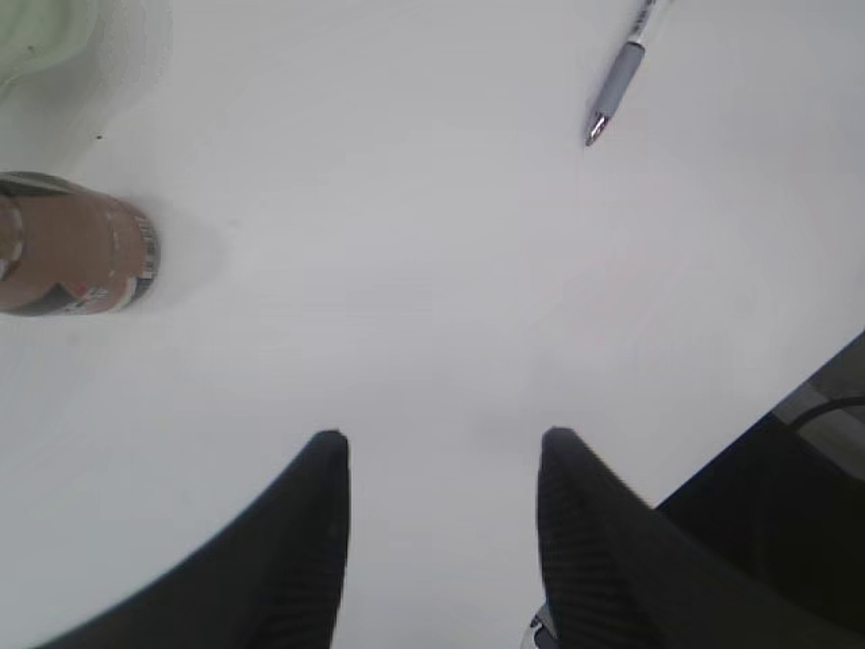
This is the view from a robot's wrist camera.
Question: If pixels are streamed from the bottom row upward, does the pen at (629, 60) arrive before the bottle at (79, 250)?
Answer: no

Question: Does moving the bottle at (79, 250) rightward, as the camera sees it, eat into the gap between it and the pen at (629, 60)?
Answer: yes

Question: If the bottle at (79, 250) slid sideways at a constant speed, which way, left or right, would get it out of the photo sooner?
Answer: left

